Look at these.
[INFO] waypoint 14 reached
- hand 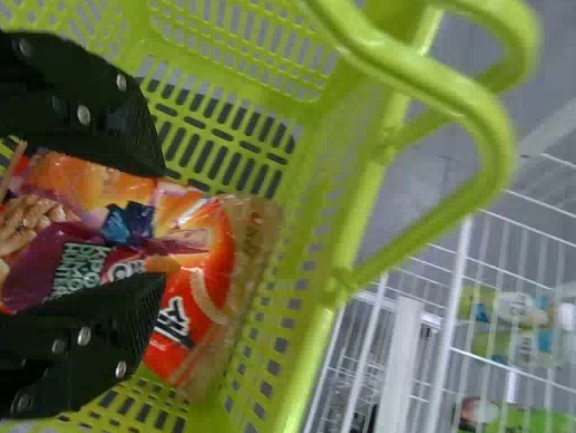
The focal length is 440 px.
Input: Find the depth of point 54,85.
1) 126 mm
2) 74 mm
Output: 1)
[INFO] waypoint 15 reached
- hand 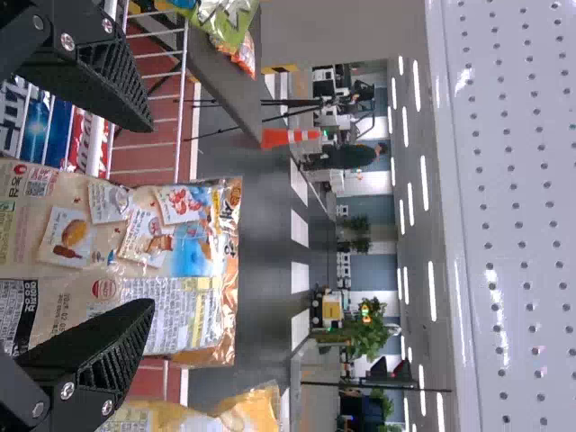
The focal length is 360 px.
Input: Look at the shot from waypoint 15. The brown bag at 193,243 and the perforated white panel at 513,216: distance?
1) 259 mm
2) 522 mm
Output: 1)
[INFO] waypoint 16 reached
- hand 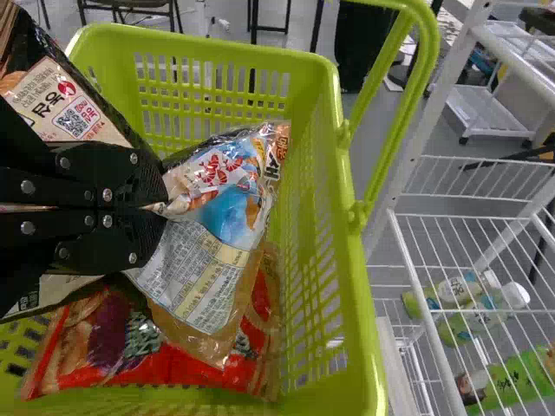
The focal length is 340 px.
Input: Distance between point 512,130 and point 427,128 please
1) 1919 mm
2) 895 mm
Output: 1)
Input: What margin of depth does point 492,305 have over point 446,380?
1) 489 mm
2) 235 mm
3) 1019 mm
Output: 2)
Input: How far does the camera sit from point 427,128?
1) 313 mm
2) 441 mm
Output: 2)
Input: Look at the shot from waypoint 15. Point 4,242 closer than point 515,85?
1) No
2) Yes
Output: 2)
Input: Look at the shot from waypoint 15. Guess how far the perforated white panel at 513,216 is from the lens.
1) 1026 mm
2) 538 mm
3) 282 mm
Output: 3)
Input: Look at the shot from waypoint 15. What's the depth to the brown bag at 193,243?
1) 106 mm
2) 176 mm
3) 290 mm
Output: 3)
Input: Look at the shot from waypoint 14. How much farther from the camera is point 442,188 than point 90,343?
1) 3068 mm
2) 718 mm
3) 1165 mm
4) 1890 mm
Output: 3)
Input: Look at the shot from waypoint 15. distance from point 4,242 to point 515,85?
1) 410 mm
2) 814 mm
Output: 1)
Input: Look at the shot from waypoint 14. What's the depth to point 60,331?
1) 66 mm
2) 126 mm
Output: 2)
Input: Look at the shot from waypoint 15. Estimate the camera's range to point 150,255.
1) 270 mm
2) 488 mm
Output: 1)
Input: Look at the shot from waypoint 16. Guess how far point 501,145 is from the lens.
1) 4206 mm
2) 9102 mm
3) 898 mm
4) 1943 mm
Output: 4)
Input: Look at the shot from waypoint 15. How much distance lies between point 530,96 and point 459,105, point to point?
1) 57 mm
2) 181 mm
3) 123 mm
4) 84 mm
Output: 1)
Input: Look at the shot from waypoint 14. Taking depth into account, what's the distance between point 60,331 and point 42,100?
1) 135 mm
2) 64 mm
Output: 2)
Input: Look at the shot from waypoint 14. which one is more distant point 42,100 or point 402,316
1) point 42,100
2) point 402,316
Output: 2)
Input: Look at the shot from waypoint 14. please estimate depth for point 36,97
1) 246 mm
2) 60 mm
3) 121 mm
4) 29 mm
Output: 3)
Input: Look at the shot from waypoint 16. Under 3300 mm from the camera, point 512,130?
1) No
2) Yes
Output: 2)
